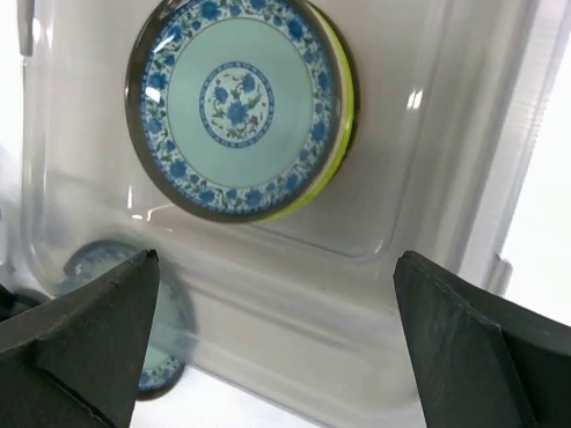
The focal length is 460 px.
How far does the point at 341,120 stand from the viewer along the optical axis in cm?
25.5

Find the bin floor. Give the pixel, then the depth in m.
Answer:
(451, 85), 0.276 m

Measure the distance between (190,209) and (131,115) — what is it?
0.246 ft

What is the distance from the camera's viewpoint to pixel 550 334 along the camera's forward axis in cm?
8.1

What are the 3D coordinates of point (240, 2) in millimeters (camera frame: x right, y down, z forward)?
(-27, -125, 263)

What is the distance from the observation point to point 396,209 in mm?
305

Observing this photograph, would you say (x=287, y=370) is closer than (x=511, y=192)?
No

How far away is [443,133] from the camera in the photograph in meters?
0.283

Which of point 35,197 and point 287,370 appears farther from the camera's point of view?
point 35,197

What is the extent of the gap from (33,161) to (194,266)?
20.4cm

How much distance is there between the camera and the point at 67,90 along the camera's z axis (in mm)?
407

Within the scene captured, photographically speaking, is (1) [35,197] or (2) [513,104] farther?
(1) [35,197]

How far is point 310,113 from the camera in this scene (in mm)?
261

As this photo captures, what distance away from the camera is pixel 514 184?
272 millimetres

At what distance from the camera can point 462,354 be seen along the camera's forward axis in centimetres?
9.7

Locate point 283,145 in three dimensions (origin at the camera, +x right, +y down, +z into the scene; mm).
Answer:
(-1, -41, 272)

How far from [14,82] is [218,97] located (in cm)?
27.1

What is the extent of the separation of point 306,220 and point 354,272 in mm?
51
